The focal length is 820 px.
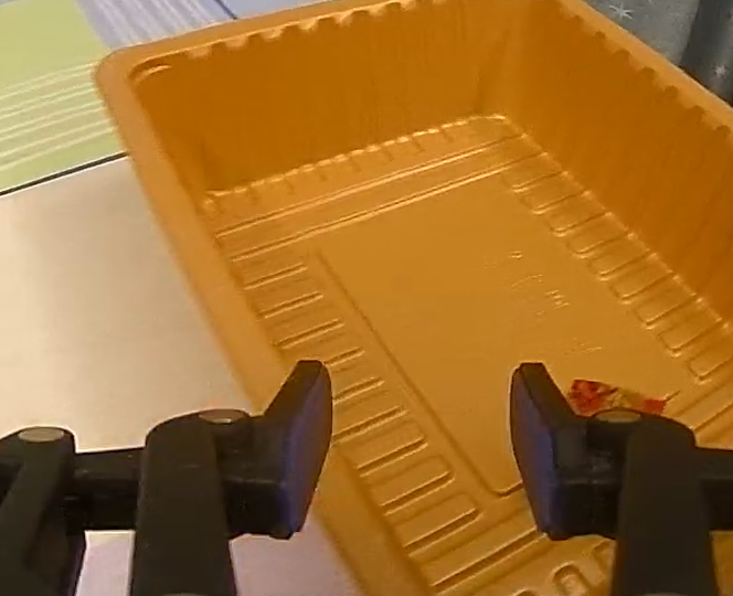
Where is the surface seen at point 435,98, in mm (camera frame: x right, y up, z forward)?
(32, 93, 376)

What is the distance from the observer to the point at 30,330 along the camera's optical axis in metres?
0.295

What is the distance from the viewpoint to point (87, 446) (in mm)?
265

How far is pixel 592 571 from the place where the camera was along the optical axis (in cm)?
24.0

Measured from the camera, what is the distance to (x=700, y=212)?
0.310m

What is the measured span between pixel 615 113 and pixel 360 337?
0.147 meters

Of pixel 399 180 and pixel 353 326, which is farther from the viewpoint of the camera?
pixel 399 180

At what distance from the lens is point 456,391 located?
0.289 m

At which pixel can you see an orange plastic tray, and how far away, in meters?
(337, 34), 0.336 meters

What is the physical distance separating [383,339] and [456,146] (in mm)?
120

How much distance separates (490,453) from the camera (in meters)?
0.272

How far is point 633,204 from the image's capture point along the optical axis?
339mm

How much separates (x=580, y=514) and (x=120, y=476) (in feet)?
0.185

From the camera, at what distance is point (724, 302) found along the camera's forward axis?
309mm

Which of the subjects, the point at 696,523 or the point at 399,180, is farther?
the point at 399,180

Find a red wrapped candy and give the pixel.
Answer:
(618, 398)

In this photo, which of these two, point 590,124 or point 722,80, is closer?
point 590,124

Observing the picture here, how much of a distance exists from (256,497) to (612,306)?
0.247 m

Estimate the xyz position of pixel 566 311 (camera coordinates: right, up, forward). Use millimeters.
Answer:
(78, -6, 316)
